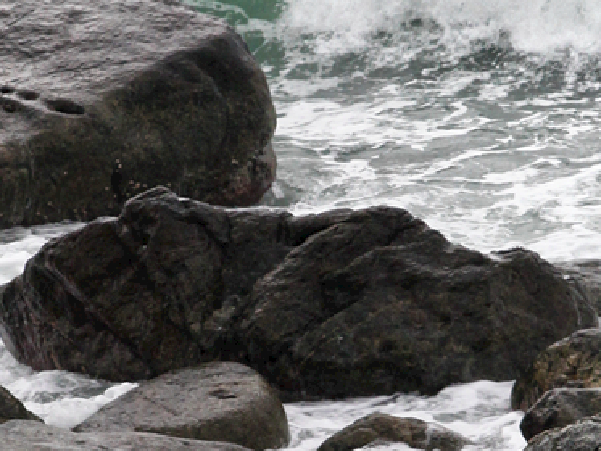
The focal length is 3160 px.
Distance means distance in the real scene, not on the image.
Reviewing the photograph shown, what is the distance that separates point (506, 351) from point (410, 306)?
0.44 meters

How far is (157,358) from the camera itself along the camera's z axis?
12.8 metres

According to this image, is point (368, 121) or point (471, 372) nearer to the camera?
point (471, 372)

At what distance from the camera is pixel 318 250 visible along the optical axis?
13020mm

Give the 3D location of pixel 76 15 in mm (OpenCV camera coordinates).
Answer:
(-1319, -1238, 18590)

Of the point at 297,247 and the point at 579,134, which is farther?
the point at 579,134

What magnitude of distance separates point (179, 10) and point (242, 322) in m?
6.24

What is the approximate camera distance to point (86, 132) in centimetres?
1669

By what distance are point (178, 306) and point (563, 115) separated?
872 cm

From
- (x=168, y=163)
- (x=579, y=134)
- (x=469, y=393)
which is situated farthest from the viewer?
(x=579, y=134)

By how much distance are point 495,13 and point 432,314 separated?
12.7 meters

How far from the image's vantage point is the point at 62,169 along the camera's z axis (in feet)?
54.4

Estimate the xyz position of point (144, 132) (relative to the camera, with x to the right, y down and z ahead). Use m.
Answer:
(-0.84, -0.50, 17.02)

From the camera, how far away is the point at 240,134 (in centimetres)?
1779

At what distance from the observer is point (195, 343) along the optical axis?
12.7 m

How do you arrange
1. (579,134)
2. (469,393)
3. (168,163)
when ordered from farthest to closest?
(579,134) > (168,163) > (469,393)

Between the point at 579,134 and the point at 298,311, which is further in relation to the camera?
the point at 579,134

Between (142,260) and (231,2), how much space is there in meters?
14.4

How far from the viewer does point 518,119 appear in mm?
21179

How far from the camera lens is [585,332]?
12.1 meters

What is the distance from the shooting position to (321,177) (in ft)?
63.1

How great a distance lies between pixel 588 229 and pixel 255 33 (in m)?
10.1

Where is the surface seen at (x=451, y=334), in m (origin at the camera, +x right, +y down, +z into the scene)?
(0.60, 0.43, 12.56)
